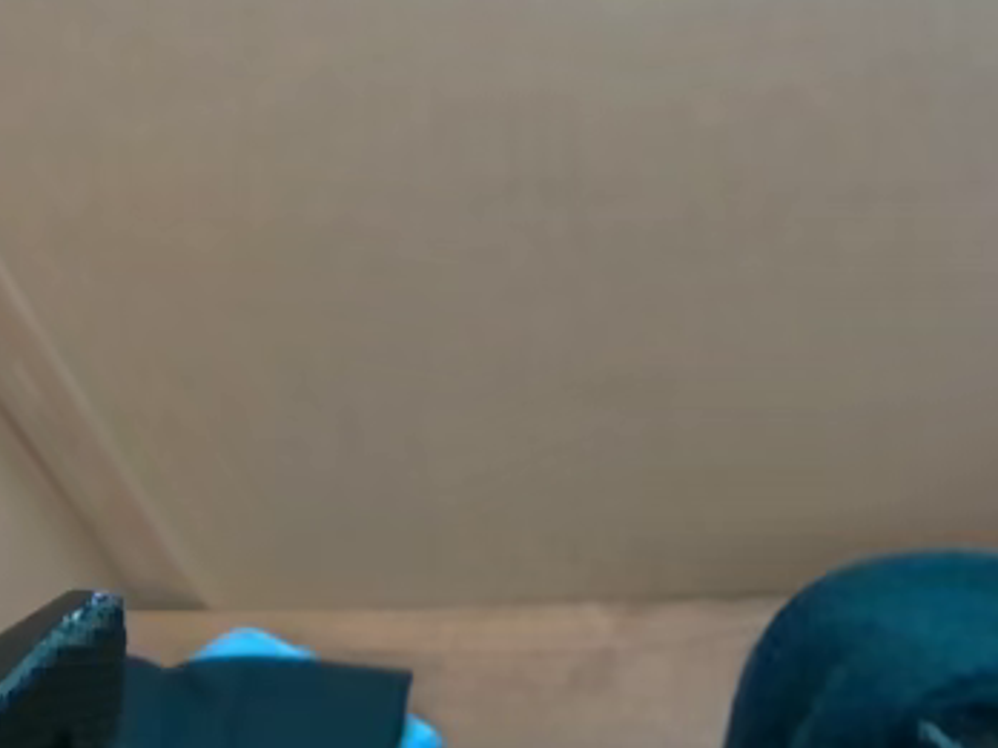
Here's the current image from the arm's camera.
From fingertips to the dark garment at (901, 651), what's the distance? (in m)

0.042

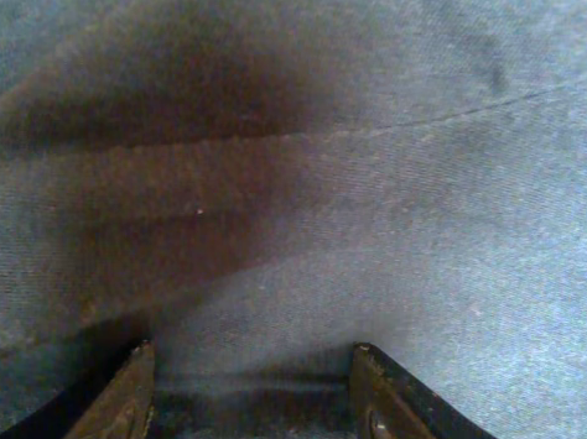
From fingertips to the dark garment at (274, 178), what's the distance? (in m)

0.043

